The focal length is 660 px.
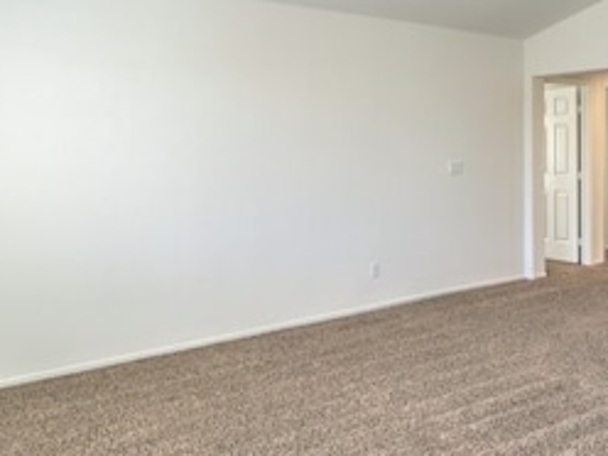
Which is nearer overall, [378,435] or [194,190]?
[378,435]

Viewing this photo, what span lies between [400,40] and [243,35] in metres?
1.38

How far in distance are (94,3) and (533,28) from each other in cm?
372

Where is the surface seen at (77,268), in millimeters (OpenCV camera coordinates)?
(-1283, 210, 4619)

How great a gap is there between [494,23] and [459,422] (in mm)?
3770

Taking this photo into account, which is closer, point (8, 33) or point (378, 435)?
point (378, 435)

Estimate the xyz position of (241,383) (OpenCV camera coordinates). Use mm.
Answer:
(-296, 883, 4233)

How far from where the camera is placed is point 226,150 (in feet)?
16.3

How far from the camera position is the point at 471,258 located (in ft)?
20.2

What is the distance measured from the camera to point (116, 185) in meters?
4.66

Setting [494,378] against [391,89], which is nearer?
[494,378]

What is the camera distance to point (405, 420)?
3.44 m

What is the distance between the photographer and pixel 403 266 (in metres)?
5.79

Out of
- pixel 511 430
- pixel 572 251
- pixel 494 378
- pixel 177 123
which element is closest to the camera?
pixel 511 430

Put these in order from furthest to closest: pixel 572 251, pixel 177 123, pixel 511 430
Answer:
pixel 572 251, pixel 177 123, pixel 511 430

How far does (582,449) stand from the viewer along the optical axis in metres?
2.89

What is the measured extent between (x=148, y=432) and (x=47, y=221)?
5.01ft

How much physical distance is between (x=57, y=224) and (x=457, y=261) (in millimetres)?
3227

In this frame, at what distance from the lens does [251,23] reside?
4.91m

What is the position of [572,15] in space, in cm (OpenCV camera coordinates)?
(247, -197, 561)

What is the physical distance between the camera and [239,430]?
3.57 metres

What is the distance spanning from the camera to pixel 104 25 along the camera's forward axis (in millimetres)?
4498

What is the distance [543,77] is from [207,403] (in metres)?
4.35
